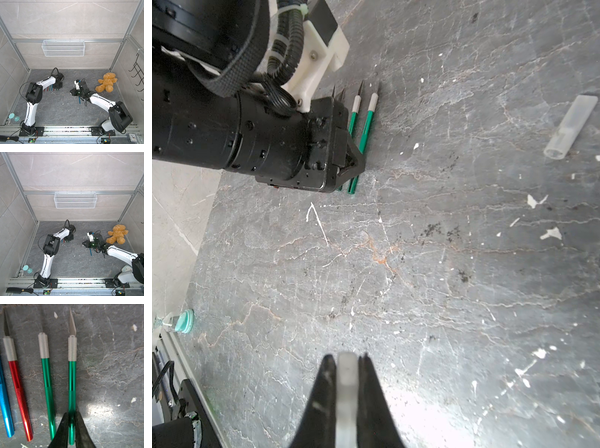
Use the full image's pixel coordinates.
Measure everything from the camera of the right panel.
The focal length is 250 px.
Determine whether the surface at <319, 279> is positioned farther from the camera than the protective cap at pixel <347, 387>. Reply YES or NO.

YES

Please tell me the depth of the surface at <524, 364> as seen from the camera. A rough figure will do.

18 centimeters

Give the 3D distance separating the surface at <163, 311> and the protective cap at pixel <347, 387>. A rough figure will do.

72 centimeters

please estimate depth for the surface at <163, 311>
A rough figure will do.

56 centimeters

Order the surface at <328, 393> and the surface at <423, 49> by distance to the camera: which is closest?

The surface at <328, 393>

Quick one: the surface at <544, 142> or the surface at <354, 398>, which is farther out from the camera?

The surface at <544, 142>

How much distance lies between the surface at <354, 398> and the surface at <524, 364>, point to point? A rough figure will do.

14 centimeters

